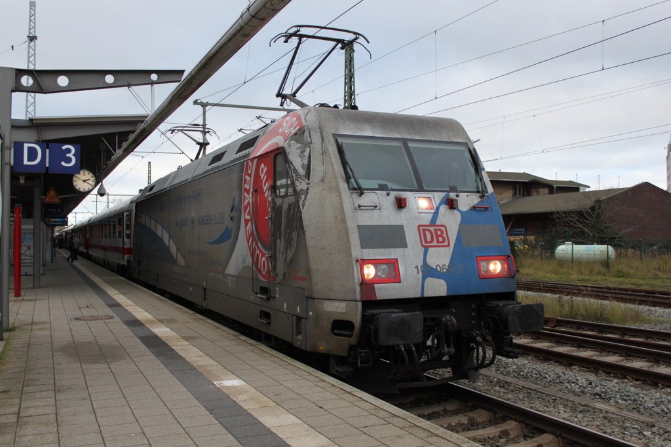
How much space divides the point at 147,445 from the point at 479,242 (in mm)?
4076

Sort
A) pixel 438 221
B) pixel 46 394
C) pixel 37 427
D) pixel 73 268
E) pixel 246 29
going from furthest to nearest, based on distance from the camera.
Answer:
pixel 73 268
pixel 246 29
pixel 438 221
pixel 46 394
pixel 37 427

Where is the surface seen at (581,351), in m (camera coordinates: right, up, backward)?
(3.96, -2.07, -8.72)

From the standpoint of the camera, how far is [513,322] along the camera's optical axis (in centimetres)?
575

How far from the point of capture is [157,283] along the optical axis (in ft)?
47.2

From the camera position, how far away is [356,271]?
5496mm

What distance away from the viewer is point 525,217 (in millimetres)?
41656

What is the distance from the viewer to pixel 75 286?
17.2m

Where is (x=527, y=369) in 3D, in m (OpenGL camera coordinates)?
(2.71, -2.06, -7.64)

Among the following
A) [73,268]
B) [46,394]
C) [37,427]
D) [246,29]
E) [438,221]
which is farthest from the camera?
[73,268]

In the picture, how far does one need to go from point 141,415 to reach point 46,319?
22.7 feet

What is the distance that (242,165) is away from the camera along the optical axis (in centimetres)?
802

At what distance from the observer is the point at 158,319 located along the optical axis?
32.9 feet

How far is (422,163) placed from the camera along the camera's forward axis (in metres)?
6.55

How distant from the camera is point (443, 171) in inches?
261

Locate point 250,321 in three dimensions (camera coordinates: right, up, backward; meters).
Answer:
(-1.21, -1.40, -7.74)

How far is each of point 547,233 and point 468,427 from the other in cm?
3614

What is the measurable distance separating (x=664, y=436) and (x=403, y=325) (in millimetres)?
2705

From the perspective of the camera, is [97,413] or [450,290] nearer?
[97,413]

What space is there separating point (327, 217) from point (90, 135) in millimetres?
11358

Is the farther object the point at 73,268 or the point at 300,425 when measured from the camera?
the point at 73,268

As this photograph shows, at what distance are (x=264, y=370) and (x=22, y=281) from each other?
17145mm

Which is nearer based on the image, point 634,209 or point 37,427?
point 37,427
